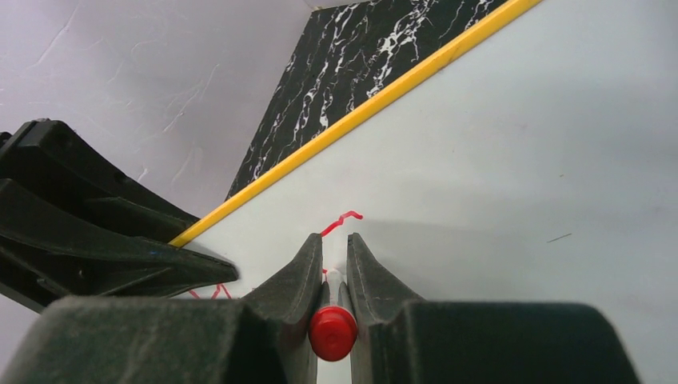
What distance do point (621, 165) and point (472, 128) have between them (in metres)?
0.065

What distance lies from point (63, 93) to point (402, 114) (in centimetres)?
58.4

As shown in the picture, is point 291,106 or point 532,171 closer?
point 532,171

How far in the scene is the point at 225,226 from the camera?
7.49 inches

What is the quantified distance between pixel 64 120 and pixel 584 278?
661 mm

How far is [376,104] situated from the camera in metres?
0.141

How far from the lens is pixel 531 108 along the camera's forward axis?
0.437ft

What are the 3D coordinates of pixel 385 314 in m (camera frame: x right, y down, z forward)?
(0.009, 0.023, 0.068)

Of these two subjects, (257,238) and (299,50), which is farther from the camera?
(299,50)

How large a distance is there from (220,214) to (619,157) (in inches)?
7.33

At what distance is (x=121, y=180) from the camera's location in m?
0.196

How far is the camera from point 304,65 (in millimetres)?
664

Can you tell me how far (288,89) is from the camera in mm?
671

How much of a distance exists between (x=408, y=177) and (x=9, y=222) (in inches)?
6.90

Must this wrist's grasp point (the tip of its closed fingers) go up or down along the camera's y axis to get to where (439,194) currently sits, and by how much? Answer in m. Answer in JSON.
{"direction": "up", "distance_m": 0.019}

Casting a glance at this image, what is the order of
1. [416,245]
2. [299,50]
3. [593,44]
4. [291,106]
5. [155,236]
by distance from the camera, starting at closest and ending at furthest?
[593,44] < [416,245] < [155,236] < [291,106] < [299,50]

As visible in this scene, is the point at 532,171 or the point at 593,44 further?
the point at 532,171

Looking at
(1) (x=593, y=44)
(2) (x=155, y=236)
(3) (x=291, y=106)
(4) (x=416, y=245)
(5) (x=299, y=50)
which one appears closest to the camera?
(1) (x=593, y=44)

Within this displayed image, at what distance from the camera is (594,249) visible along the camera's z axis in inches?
6.45

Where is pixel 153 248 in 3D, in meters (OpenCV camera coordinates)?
(-0.103, 0.029, 0.192)

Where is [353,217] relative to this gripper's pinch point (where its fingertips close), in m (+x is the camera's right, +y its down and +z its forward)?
(0.009, -0.008, 0.025)

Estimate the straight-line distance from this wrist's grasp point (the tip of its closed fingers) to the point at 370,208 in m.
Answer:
0.030

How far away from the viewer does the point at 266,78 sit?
2.340ft

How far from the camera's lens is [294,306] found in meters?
0.074

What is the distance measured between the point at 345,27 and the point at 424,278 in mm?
554

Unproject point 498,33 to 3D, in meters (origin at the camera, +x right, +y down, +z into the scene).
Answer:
(0.056, -0.057, 0.121)

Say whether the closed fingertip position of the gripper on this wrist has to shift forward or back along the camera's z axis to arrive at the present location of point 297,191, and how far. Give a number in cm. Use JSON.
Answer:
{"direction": "forward", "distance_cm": 2.1}
